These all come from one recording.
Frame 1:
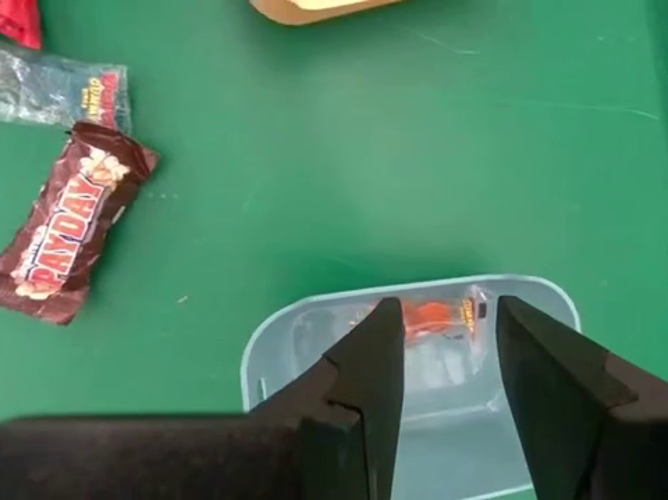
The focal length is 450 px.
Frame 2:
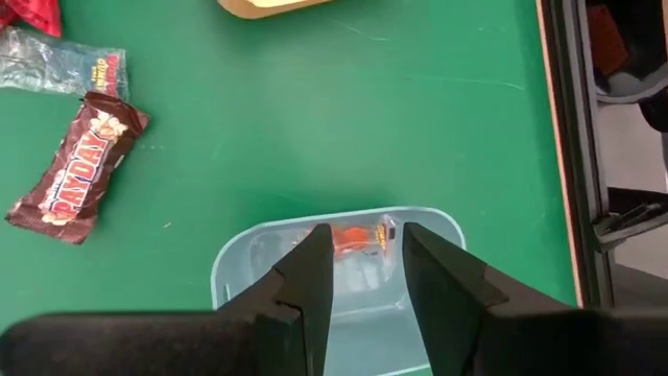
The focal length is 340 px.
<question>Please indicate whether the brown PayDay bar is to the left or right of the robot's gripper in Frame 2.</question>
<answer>left</answer>
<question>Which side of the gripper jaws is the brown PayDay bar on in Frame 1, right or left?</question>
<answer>left</answer>
